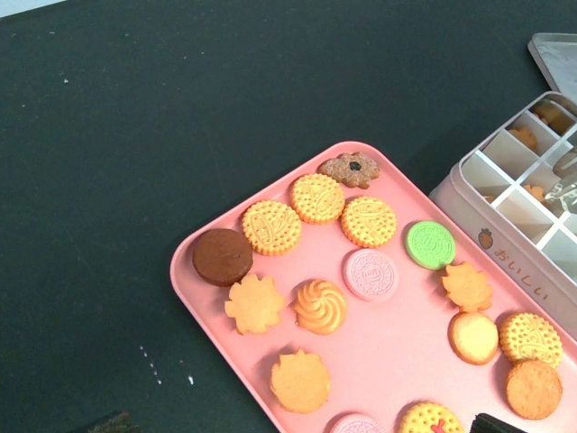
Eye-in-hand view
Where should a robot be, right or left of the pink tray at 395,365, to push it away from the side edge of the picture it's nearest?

right

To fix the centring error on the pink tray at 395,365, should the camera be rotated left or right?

right

